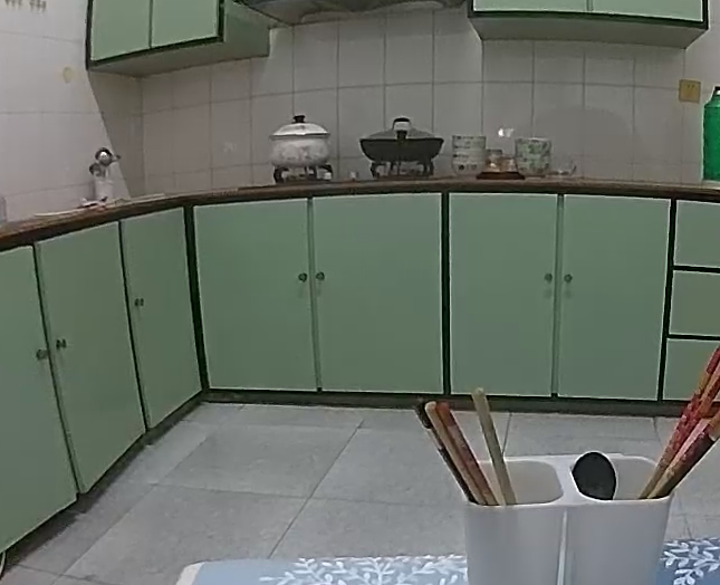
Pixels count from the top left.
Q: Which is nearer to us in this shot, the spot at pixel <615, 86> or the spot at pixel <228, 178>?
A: the spot at pixel <615, 86>
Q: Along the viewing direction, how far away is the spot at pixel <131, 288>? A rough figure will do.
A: 2.1m
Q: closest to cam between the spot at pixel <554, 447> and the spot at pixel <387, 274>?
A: the spot at pixel <554, 447>
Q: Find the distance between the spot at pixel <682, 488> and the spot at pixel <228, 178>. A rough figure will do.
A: 2.2m
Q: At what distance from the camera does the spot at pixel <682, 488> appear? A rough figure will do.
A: 1.6m
